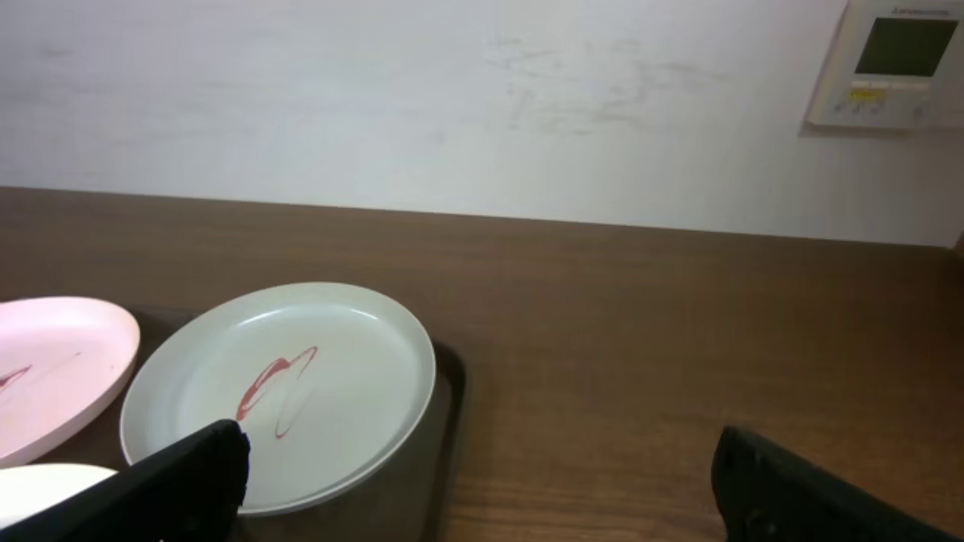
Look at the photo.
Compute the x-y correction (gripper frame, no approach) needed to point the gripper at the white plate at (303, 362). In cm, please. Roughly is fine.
You'd move 13 cm left and 13 cm down.

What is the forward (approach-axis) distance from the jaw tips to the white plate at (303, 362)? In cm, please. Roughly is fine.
The white plate at (303, 362) is 22 cm ahead.

